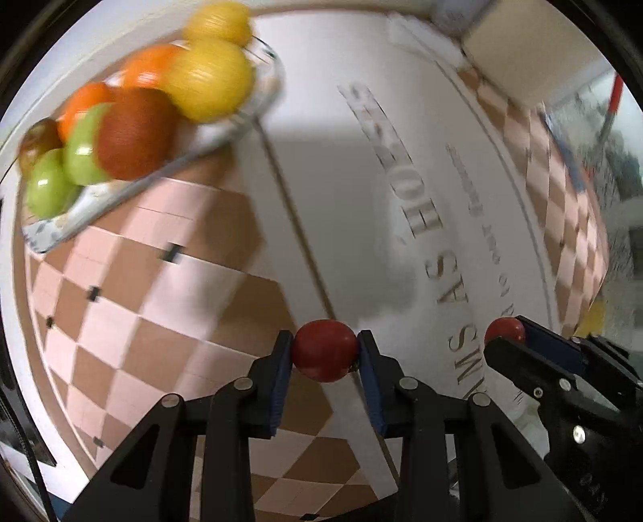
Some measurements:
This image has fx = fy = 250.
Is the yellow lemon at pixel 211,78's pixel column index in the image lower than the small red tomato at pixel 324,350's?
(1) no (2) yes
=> 2
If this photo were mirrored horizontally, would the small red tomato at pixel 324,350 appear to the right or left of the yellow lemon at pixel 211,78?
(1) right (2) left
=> 2
